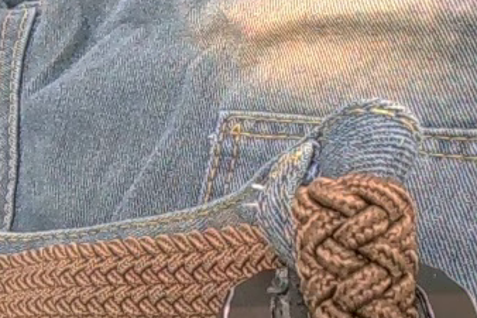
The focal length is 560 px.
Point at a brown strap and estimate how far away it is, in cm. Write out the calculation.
Position in the image: (356, 236)
Opposite edges: (310, 316), (415, 311)
Span in the image = sqrt((415 - 310)**2 + (316 - 311)**2) = 105 px
Real span ~ 1.4 cm
Distance from the camera = focal length * real span / span in the image = 560 * 1.4 / 105 = 7.5 cm
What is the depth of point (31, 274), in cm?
12.2
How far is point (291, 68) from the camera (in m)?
0.165
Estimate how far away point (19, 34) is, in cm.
21.7
